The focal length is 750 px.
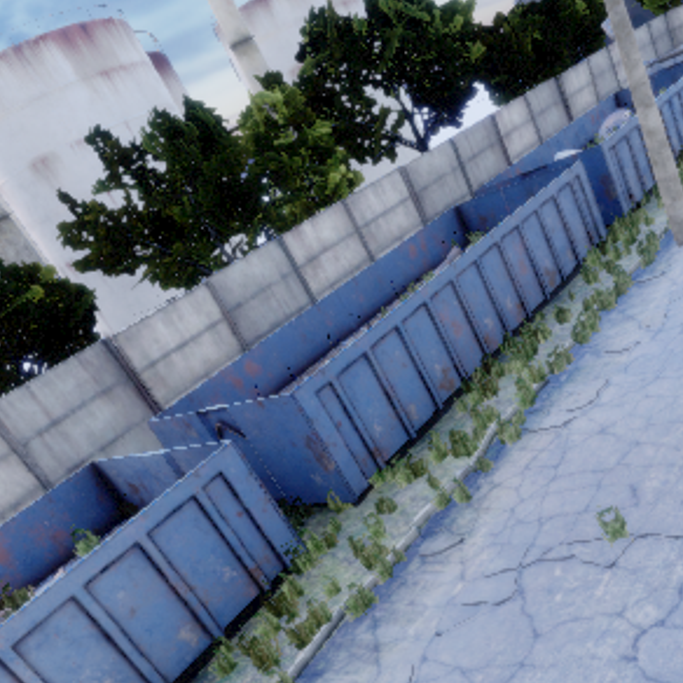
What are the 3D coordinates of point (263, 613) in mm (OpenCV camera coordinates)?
(-1041, 3739, 10162)

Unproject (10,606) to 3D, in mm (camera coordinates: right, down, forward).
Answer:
(-4995, 4200, 12340)

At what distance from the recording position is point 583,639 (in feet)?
23.0

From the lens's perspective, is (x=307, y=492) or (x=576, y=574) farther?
(x=307, y=492)

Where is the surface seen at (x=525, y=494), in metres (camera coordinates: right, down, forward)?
(2.64, 2.19, 10.28)

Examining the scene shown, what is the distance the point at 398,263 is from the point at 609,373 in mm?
9058

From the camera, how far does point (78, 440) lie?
17.2 m

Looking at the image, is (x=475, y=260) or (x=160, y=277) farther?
(x=160, y=277)

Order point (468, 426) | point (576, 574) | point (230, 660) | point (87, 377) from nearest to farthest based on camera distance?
point (576, 574) → point (230, 660) → point (468, 426) → point (87, 377)

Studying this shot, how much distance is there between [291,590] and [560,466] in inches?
171

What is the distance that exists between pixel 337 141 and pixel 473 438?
22.4 metres

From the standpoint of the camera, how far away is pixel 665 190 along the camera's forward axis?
54.8ft

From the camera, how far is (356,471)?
12.7 metres

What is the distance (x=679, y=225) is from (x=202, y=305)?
37.7 ft

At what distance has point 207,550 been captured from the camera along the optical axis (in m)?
10.7

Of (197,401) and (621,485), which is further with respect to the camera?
(197,401)

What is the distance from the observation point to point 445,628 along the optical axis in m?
8.36

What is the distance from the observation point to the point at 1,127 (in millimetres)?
53881

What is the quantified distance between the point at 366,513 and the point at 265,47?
211 feet

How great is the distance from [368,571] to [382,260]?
36.7 ft

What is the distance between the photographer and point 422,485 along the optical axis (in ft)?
40.3

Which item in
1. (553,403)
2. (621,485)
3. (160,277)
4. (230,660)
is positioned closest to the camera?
(621,485)

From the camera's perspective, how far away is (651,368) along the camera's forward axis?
12.0m
